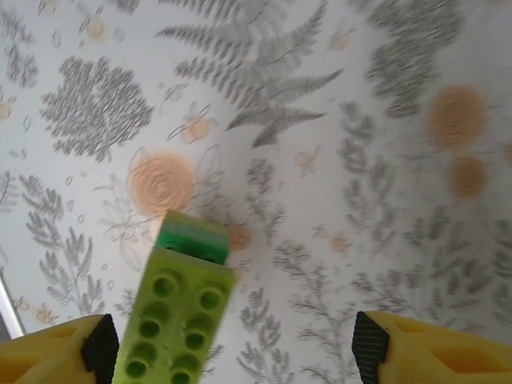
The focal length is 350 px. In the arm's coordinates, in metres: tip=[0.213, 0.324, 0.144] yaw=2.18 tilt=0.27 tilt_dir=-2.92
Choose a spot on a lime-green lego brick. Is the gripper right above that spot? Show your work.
Lime-green lego brick: at (185, 290)
Going straight down, the gripper lands at: (227, 287)
Offset right in the image ≈ -0.014 m
Offset up in the image ≈ -0.001 m
Image right, in the arm's axes = (cos(yaw), sin(yaw)) = (cos(2.18), sin(2.18)) = (-0.572, 0.820)
Image up, in the arm's axes = (-sin(yaw), cos(yaw)) = (-0.820, -0.572)
Move = offset right × image right + offset up × image up = -0.014 × (-0.572, 0.820) + (-0.001) × (-0.820, -0.572) = (0.009, -0.011) m
New position = tip + move = (0.213, 0.324) + (0.009, -0.011) = (0.222, 0.313) m
Length of the move = √(0.009² + (-0.011)²) = 0.014 m
Lined up (within 0.02 m)? 0.014 < 0.02, so yes
